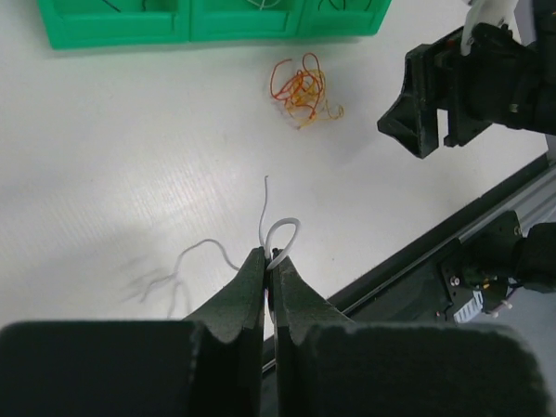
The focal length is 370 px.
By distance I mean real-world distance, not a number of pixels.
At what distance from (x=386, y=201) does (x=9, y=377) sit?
0.500 m

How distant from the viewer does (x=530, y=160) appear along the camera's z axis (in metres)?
0.648

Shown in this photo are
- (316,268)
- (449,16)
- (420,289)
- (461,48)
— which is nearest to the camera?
(461,48)

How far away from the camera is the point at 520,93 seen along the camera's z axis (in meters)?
0.269

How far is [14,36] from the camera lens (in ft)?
1.029

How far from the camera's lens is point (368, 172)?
1.592 feet

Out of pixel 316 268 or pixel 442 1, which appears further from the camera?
pixel 442 1

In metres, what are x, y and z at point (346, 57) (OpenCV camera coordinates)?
(0.088, -0.195, 0.471)

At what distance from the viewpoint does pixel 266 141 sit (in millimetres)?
420

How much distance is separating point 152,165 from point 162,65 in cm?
10.3

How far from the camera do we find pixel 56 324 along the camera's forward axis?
3.3cm

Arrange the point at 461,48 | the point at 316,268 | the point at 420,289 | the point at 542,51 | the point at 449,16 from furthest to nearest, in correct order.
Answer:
the point at 449,16, the point at 420,289, the point at 316,268, the point at 461,48, the point at 542,51

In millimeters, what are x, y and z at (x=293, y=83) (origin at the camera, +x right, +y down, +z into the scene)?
(19, -148, 433)

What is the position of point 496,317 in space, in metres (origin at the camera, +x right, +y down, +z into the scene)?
(0.359, 0.178, 0.595)

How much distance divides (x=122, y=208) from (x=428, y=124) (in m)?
0.297

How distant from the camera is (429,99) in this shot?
0.311 meters

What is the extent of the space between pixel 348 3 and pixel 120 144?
33.1 centimetres

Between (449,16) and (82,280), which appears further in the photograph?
(449,16)

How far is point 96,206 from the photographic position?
0.341 metres

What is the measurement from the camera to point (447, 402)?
2.9cm

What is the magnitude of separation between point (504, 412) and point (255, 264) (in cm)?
9.6

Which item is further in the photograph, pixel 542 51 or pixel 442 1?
pixel 442 1

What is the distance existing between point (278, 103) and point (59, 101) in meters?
0.225
